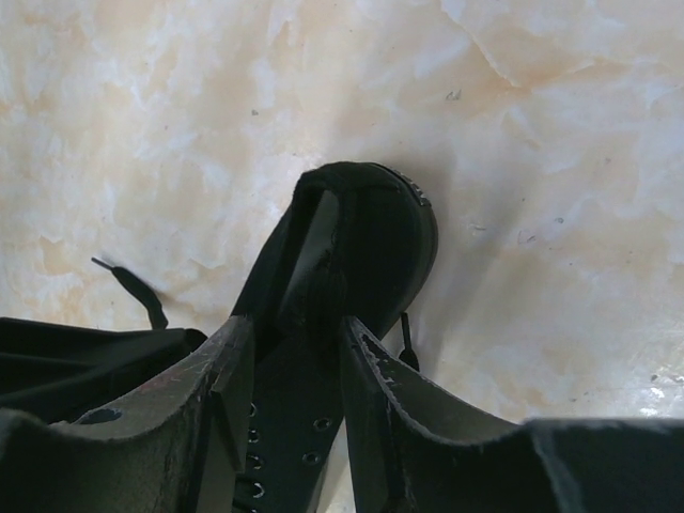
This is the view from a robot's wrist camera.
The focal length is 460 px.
In the comparison between point (17,294) and point (295,44), the closer to the camera is point (295,44).
In the comparison between point (202,39) and point (560,268), the closer to the camera is point (560,268).
In the comparison between point (627,251) and point (385,456), the closer to the camera is point (385,456).
From where the picture was taken, point (460,415) is about 75 millimetres away.
